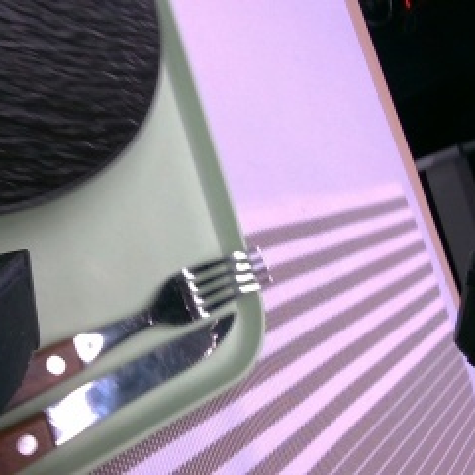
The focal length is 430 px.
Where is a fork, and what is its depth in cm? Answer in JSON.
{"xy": [212, 282], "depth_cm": 21.6}
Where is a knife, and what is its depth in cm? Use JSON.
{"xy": [30, 440], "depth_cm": 13.7}
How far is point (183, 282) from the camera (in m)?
0.20
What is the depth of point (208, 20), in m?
0.28
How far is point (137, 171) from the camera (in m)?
0.20
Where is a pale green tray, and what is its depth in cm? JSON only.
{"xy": [145, 222], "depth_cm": 20.0}
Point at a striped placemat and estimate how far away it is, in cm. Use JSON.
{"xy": [355, 402], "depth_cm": 28.1}
